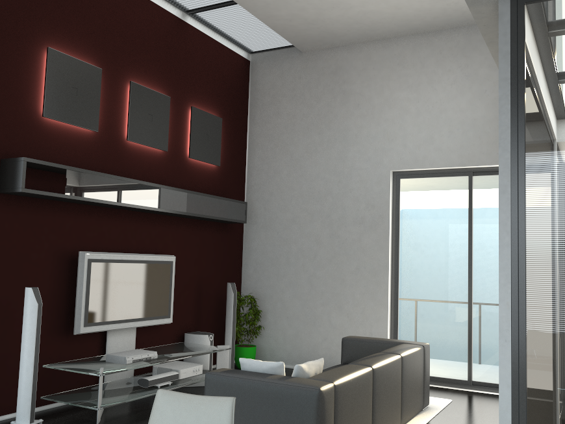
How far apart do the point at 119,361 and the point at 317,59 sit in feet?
16.3

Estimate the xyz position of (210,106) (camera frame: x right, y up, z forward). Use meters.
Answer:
(-0.98, 1.44, 7.88)

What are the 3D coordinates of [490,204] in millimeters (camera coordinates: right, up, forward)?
(2550, 87, 7028)

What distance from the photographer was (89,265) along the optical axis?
18.8ft

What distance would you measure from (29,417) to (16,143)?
7.85 ft

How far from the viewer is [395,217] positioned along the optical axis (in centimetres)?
756

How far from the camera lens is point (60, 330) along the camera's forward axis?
565 centimetres

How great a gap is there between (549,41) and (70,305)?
491 centimetres

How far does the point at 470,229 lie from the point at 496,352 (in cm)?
150

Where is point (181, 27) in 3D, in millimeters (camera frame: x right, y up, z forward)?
(-1286, 2350, 7351)

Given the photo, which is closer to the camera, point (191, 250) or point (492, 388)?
point (492, 388)

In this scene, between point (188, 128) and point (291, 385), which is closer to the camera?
point (291, 385)

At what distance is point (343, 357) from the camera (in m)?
6.23

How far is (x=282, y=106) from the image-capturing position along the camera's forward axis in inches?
332

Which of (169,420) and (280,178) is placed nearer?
(169,420)

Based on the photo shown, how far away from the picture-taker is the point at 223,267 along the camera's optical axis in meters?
8.10

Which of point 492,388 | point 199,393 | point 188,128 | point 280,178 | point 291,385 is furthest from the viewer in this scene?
point 280,178

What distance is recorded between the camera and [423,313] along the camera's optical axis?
23.9 feet

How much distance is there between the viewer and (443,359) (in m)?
7.10

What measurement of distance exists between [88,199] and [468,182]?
4.48 meters

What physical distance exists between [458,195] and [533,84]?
4.82 m

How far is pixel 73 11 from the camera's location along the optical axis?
19.1 feet

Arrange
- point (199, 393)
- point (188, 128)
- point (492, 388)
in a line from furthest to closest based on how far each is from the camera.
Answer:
point (188, 128) → point (492, 388) → point (199, 393)
